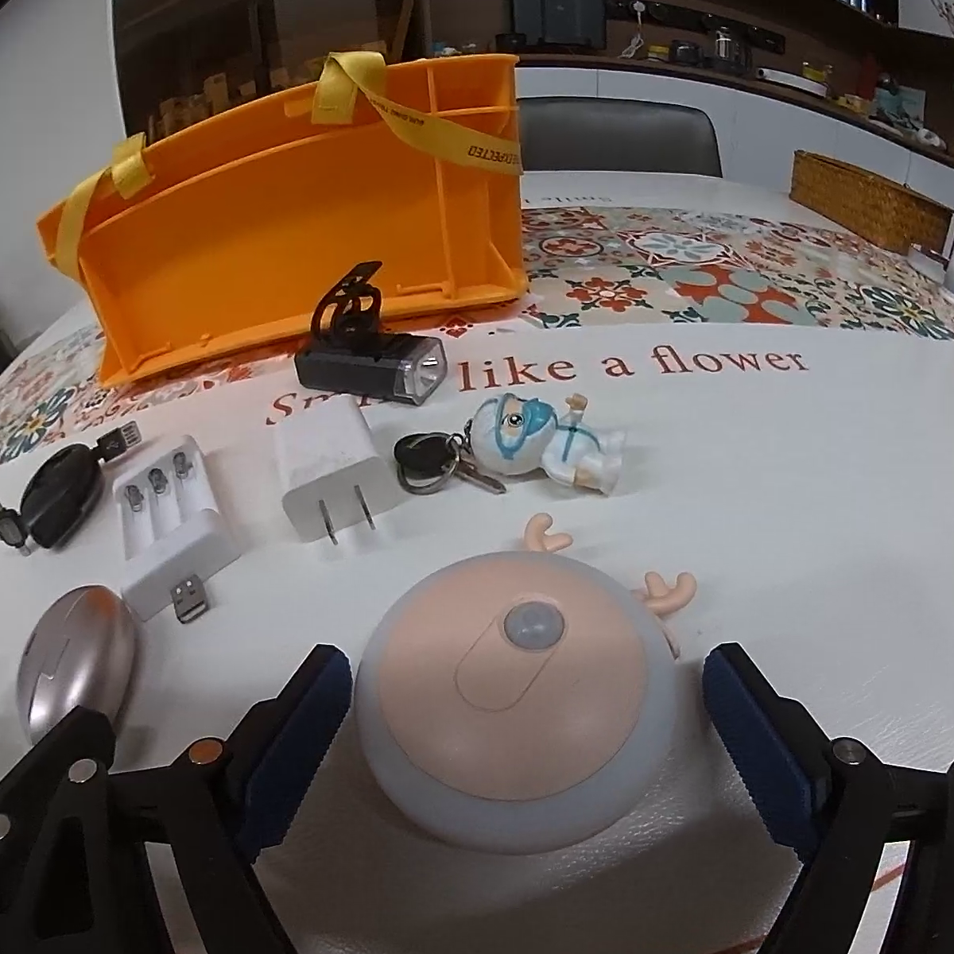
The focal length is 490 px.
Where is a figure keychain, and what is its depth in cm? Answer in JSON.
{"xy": [512, 437], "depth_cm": 15.3}
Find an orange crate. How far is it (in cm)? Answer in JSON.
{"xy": [261, 203], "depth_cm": 18.5}
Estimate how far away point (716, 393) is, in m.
0.204
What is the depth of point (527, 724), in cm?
8.4
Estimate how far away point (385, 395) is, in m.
0.200
